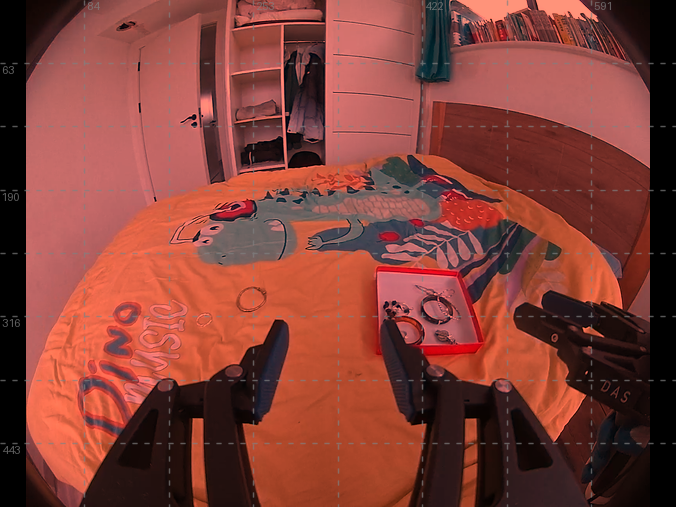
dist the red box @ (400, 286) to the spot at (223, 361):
40.3 cm.
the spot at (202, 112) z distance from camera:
138.3 cm.
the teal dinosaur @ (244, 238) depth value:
70.4 cm.
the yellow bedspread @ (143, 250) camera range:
65.2 cm.
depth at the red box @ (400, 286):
53.2 cm.
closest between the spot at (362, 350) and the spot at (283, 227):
The spot at (362, 350).
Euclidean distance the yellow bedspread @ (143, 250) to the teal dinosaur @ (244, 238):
40.7 cm.
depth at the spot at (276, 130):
168.7 cm.
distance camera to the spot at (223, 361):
36.9 cm.
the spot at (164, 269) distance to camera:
56.4 cm.
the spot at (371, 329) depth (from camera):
43.8 cm.
